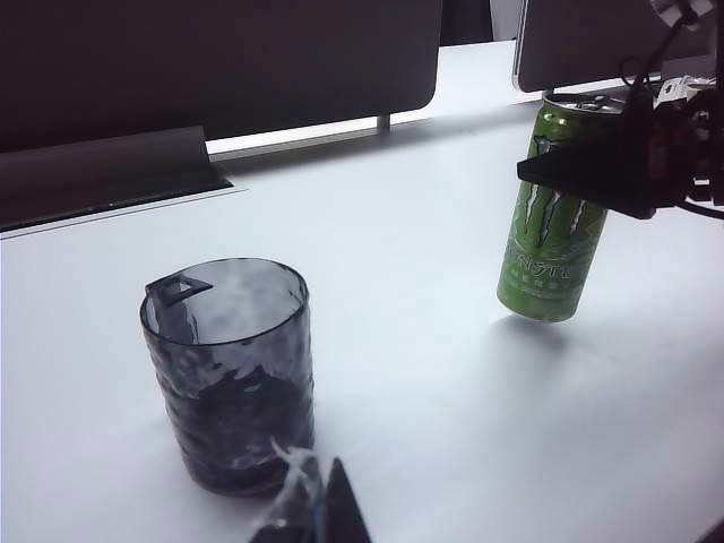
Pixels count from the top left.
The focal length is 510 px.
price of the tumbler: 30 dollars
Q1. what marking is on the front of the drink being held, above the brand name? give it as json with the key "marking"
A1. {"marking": "claw-mark m logo"}

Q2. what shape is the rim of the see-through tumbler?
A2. round

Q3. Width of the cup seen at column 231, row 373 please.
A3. It's about 2.8 inches across.

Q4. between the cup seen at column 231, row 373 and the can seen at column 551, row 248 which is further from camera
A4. The can is the farther one.

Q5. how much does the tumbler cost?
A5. 30 dollars

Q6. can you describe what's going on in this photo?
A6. a dark robot gripper on the right is holding a green monster energy can, tilted, over a white table. a see-through grey tumbler stands on the table to the left, and there are dark panels along the back. part of another gripper pokes in at the bottom edge.

